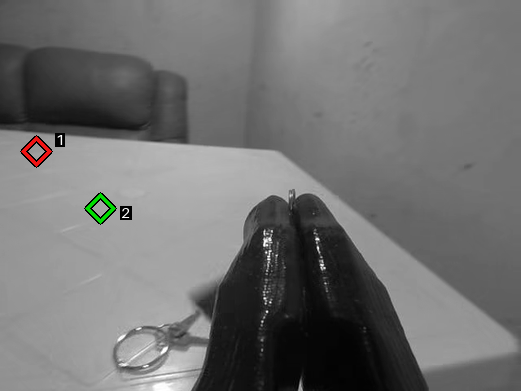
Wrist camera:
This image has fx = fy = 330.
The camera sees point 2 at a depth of 460 millimeters.
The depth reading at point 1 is 812 millimeters.
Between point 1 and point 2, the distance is 498 millimeters.
